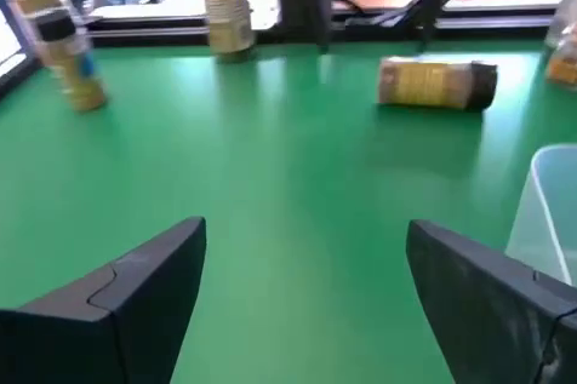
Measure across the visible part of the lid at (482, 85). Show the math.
Actual size ~ 4.3 cm
Edge pixels: (479, 111), (485, 64)
Apparent size = sqrt((485 - 479)**2 + (111 - 64)**2) = 47 px
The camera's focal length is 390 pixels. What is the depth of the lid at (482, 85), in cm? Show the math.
Depth = focal length * actual size / apparent size = 390 * 4.3 / 47 = 35.7 cm
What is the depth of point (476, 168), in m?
0.317
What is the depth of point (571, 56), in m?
0.372
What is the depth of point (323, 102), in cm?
41.2
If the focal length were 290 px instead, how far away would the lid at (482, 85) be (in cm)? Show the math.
Depth = focal length * actual size / apparent size = 290 * 4.3 / 47 = 26.5 cm
